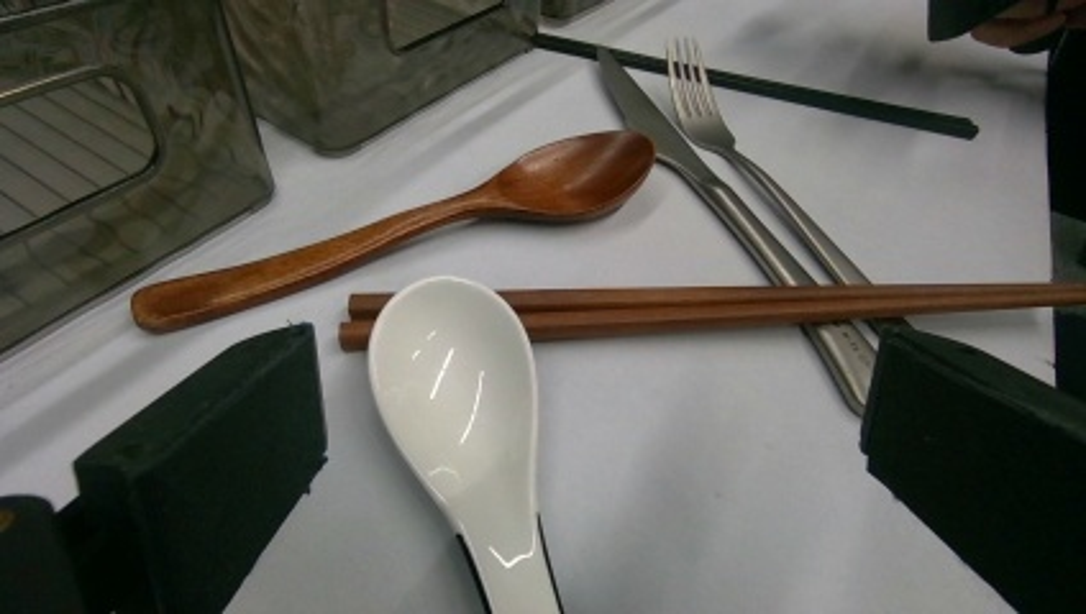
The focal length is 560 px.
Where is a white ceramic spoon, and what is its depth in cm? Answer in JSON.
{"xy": [454, 395], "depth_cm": 14.4}
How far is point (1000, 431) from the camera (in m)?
0.064
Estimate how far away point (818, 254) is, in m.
0.211
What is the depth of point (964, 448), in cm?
6.9
